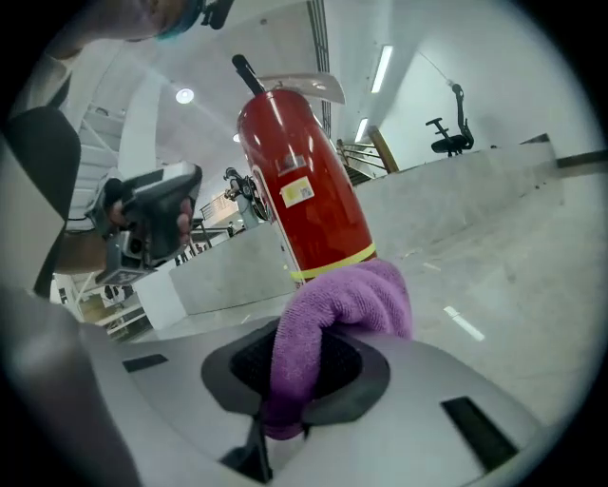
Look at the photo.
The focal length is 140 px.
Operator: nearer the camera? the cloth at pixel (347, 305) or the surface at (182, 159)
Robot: cloth at pixel (347, 305)
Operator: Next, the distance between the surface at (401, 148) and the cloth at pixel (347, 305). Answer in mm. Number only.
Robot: 4451
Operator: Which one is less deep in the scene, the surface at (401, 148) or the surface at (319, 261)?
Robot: surface at (319, 261)
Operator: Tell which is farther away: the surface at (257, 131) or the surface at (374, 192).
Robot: surface at (374, 192)
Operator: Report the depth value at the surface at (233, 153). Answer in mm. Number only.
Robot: 6414
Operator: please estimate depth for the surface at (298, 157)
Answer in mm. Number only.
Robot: 142
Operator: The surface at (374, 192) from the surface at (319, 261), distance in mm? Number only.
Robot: 402
